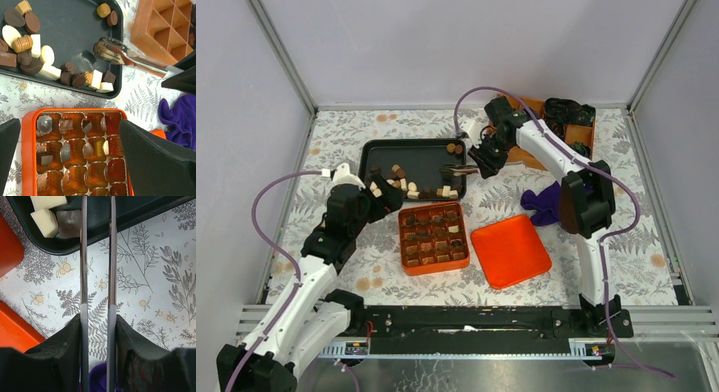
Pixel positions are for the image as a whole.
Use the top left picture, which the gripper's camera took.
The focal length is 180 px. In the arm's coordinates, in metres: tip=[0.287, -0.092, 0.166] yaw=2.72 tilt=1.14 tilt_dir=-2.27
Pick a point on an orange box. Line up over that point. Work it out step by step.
Orange box: pixel (26, 155)
Where the gripper would land: (29, 125)
Offset right in the image ≈ 0.004 m
Offset up in the image ≈ -0.041 m
Image right, in the arm's axes = (cos(yaw), sin(yaw)) = (cos(2.72), sin(2.72)) = (-0.912, 0.409)
Image up, in the arm's axes = (-sin(yaw), cos(yaw)) = (-0.409, -0.912)
Move = offset right * image right + offset up * image up = 0.004 * (-0.912, 0.409) + (-0.041) * (-0.409, -0.912) = (0.013, 0.039) m
Goal = tip + move = (0.287, -0.092) + (0.013, 0.039) = (0.300, -0.053) m
Distance to move = sqrt(0.013^2 + 0.039^2) = 0.041 m
Lined up before the move (within 0.02 m)? 0.041 >= 0.02, so no
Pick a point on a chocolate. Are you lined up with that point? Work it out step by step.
Chocolate: pixel (21, 43)
Where the gripper would land: (29, 125)
Offset right in the image ≈ -0.016 m
Offset up in the image ≈ 0.126 m
Image right, in the arm's axes = (cos(yaw), sin(yaw)) = (cos(2.72), sin(2.72)) = (-0.912, 0.409)
Image up, in the arm's axes = (-sin(yaw), cos(yaw)) = (-0.409, -0.912)
Move = offset right * image right + offset up * image up = -0.016 * (-0.912, 0.409) + 0.126 * (-0.409, -0.912) = (-0.037, -0.121) m
Goal = tip + move = (0.287, -0.092) + (-0.037, -0.121) = (0.250, -0.213) m
Distance to move = sqrt((-0.037)^2 + (-0.121)^2) = 0.127 m
Lined up (within 0.02 m)? 0.127 >= 0.02, so no
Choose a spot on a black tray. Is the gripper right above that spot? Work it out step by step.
Black tray: pixel (70, 36)
Where the gripper would land: (29, 125)
Offset right in the image ≈ 0.088 m
Offset up in the image ≈ 0.183 m
Image right, in the arm's axes = (cos(yaw), sin(yaw)) = (cos(2.72), sin(2.72)) = (-0.912, 0.409)
Image up, in the arm's axes = (-sin(yaw), cos(yaw)) = (-0.409, -0.912)
Move = offset right * image right + offset up * image up = 0.088 * (-0.912, 0.409) + 0.183 * (-0.409, -0.912) = (-0.155, -0.131) m
Goal = tip + move = (0.287, -0.092) + (-0.155, -0.131) = (0.132, -0.223) m
Distance to move = sqrt((-0.155)^2 + (-0.131)^2) = 0.203 m
Lined up (within 0.02 m)? 0.203 >= 0.02, so no
